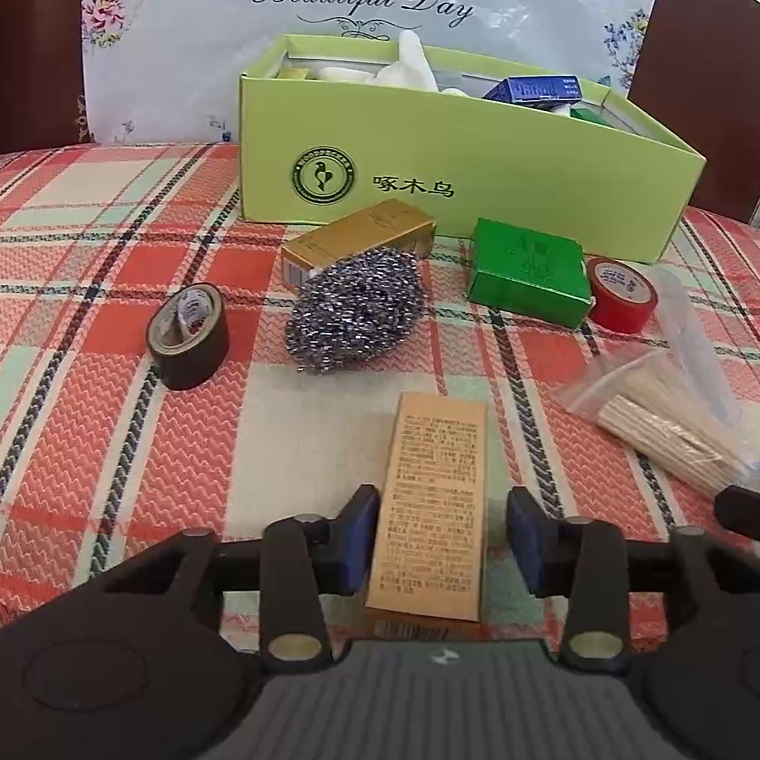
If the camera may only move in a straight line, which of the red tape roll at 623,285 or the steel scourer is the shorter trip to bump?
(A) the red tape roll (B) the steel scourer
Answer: B
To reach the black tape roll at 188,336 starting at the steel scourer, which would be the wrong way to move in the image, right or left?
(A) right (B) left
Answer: A
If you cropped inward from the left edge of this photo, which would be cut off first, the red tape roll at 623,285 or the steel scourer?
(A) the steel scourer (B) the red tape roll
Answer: A
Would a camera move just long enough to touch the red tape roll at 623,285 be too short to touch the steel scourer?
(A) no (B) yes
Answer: A
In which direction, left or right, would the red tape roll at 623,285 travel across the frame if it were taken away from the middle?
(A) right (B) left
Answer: A
